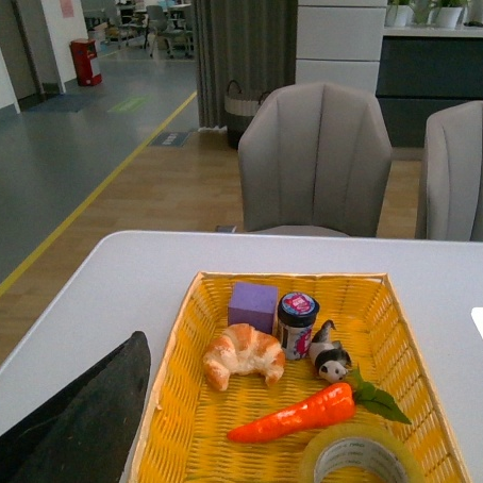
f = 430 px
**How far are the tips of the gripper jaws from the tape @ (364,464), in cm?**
approx 36.6 cm

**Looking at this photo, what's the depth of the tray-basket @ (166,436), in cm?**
It's roughly 40.2 cm from the lens.

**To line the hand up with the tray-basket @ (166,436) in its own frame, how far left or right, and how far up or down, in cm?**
You'd move 11.3 cm to the left and 27.6 cm down.

